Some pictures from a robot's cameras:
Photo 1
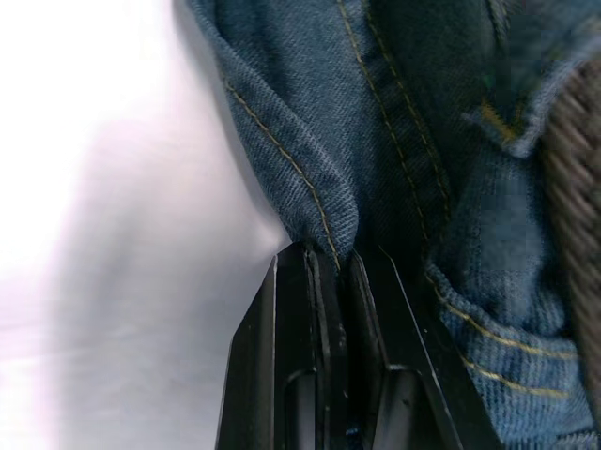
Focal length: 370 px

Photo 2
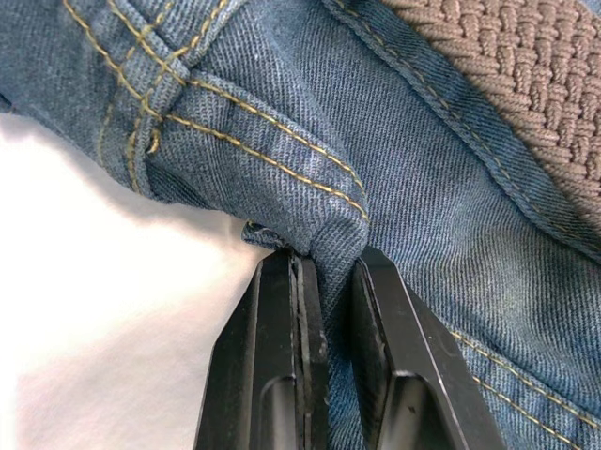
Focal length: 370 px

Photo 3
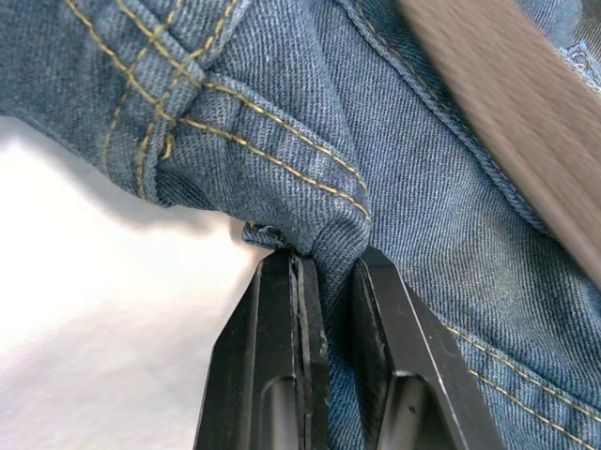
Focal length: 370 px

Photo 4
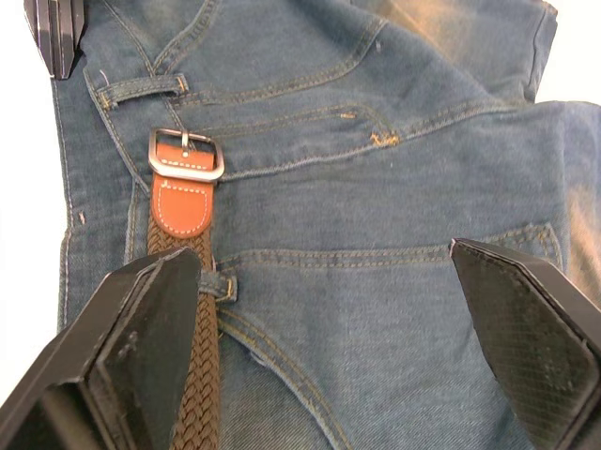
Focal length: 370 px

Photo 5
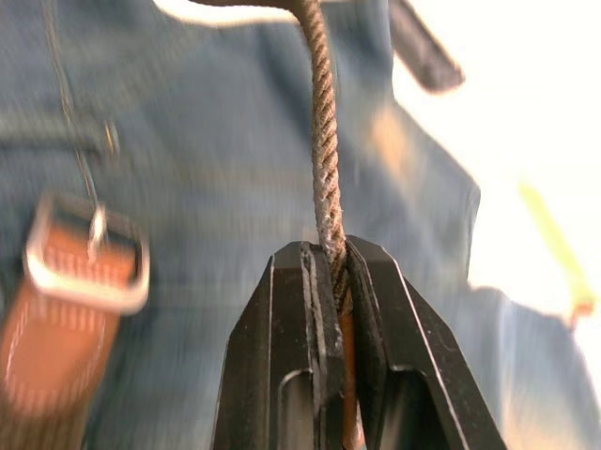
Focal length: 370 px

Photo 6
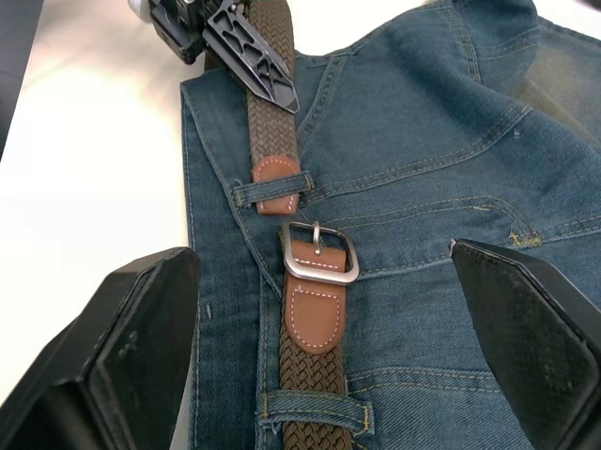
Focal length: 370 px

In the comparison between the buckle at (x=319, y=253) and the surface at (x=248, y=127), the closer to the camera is the buckle at (x=319, y=253).
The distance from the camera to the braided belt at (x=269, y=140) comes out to 23 centimeters.
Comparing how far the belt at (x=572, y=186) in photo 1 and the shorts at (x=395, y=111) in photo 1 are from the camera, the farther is the shorts.
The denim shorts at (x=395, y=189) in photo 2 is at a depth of 10 centimeters.
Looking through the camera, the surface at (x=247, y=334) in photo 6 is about 18 centimeters away.
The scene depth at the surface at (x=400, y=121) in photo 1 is 10 centimeters.
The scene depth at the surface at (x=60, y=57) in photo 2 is 7 centimeters.
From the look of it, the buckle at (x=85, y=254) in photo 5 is 13 centimeters from the camera.
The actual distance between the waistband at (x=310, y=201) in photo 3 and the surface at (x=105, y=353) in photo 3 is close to 6 centimeters.
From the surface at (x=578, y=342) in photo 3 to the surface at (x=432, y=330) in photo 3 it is 6 centimeters.
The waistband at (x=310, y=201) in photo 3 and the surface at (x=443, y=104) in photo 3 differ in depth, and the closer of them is the waistband at (x=310, y=201) in photo 3.
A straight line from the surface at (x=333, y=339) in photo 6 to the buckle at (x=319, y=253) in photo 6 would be 4 centimeters long.
